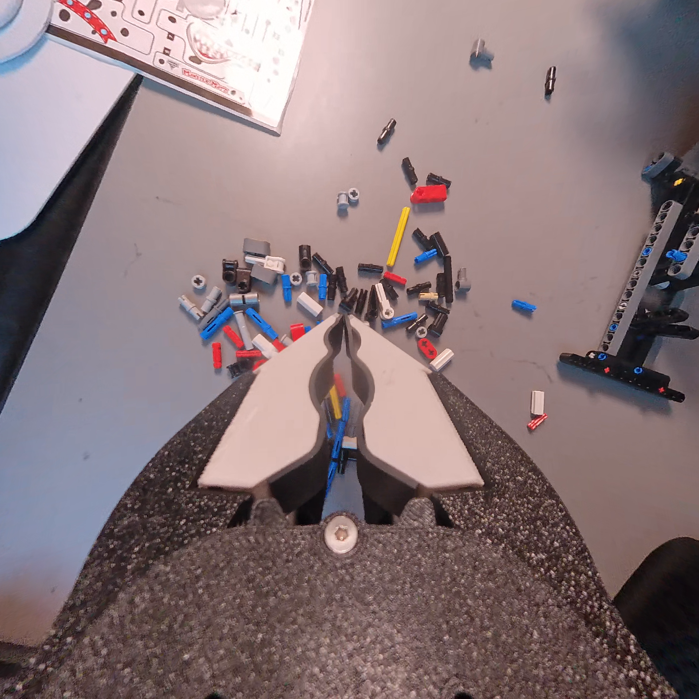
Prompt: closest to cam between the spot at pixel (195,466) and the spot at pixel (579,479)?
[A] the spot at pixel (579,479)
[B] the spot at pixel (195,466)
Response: B

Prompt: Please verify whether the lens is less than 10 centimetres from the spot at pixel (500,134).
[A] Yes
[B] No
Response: B

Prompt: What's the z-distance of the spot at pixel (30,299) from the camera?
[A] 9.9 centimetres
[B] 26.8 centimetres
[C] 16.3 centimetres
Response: C

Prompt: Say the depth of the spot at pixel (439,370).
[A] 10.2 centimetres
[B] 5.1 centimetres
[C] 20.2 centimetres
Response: C

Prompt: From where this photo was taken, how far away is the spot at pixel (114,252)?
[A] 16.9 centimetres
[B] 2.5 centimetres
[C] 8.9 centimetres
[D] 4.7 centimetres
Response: A

